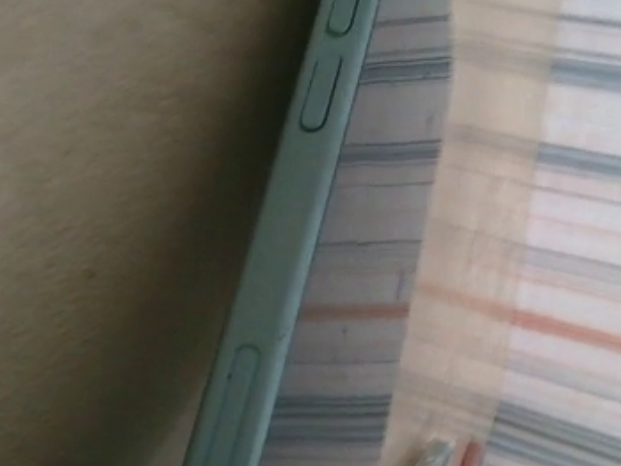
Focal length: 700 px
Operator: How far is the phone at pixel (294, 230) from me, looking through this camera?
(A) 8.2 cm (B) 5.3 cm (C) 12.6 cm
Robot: (A)
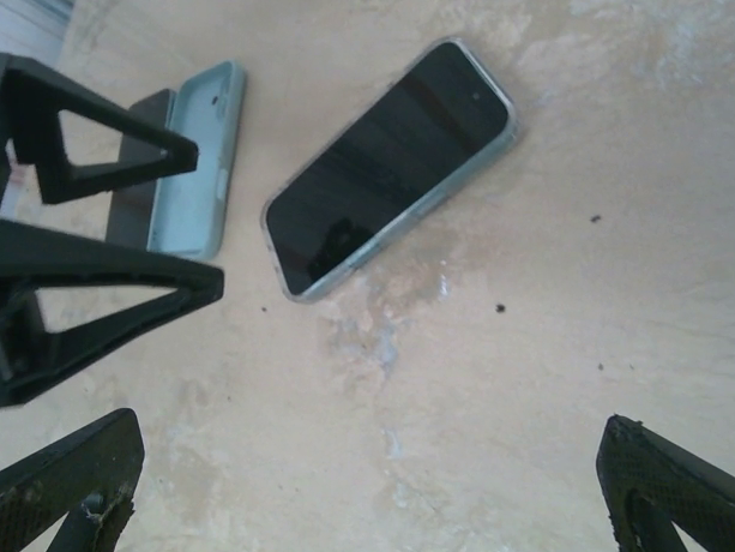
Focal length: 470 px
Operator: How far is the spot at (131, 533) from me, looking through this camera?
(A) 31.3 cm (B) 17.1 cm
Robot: (A)
